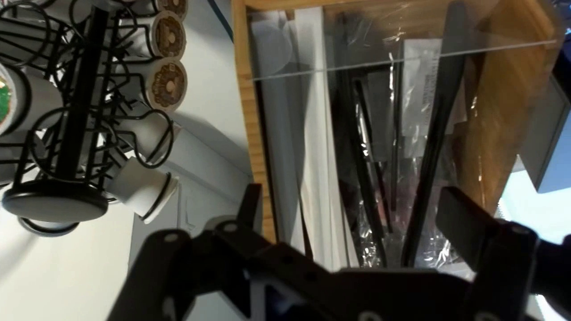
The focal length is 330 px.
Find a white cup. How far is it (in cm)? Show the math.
Location: (135, 186)
Edge pixels: (121, 168), (165, 204)
Span in the image = sqrt((165 - 121)**2 + (204 - 168)**2) = 57 px
True span ~ 4.5 cm
Depth = focal length * true span / span in the image = 330 * 4.5 / 57 = 26.1 cm
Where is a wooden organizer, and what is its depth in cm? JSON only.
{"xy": [512, 70], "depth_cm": 19.7}
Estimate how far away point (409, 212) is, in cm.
25.3
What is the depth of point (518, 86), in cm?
19.6
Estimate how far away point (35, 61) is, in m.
0.273
